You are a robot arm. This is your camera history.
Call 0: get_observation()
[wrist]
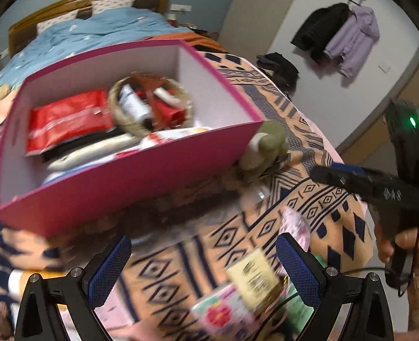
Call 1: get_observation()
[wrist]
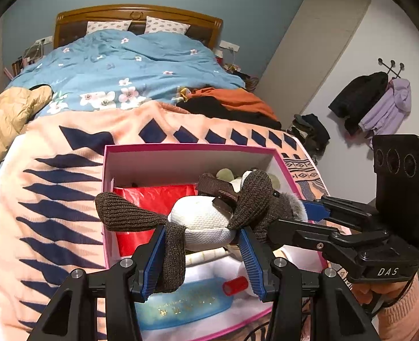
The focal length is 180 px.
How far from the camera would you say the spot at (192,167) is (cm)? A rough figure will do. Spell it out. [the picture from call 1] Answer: twenty-nine centimetres
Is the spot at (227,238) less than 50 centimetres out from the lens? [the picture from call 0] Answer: yes
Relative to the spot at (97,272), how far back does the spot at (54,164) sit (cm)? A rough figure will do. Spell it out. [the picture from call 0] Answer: twelve centimetres
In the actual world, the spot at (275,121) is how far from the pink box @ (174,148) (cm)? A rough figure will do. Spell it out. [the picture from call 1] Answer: sixty-eight centimetres
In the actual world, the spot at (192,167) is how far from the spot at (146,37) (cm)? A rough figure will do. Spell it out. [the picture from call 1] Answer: one hundred forty-nine centimetres
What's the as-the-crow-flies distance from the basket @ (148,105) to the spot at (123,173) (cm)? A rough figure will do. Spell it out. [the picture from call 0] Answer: sixteen centimetres
